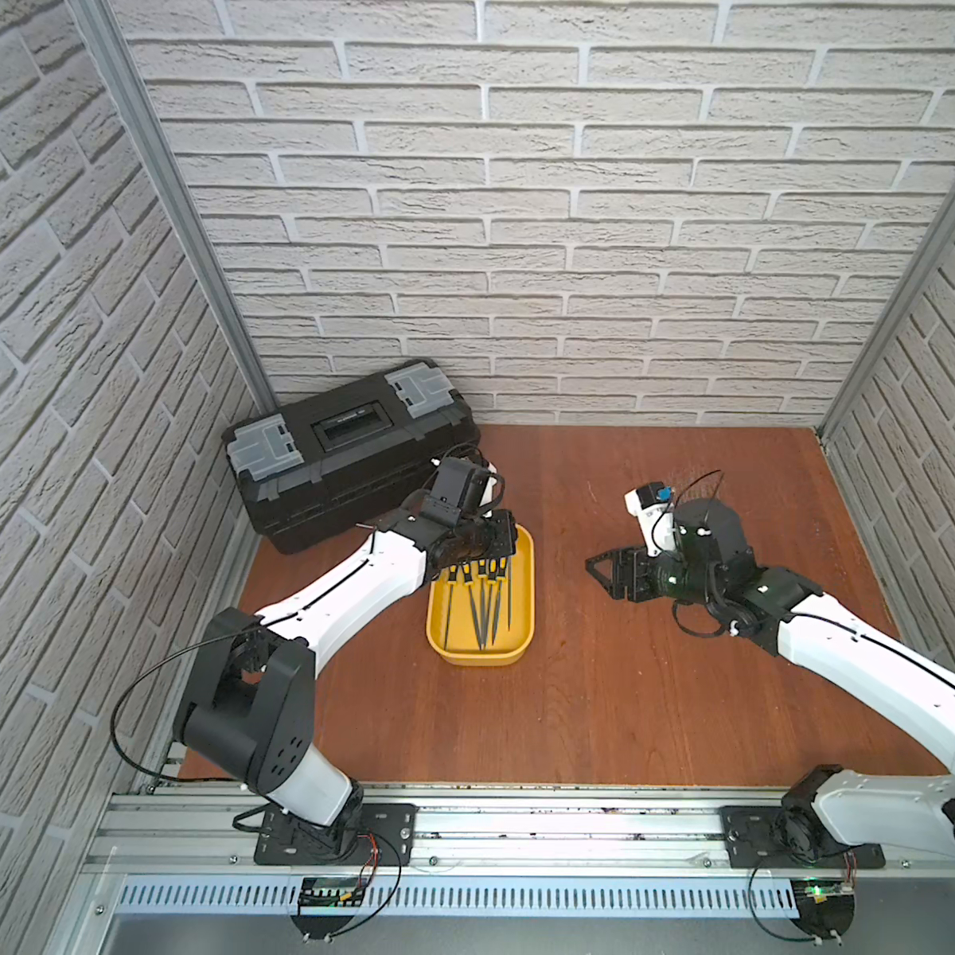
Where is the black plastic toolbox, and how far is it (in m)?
(304, 469), 0.933 m
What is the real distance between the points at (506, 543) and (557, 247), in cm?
51.8
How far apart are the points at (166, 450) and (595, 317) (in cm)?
74.9
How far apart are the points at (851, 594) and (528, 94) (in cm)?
93.0
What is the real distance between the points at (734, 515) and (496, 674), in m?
0.47
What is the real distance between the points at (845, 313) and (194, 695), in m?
1.15
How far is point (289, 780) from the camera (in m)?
0.49
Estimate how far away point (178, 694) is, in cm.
92.2
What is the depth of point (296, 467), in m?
0.93
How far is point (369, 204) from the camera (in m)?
0.91
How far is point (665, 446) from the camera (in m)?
1.21
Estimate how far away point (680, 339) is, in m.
1.11
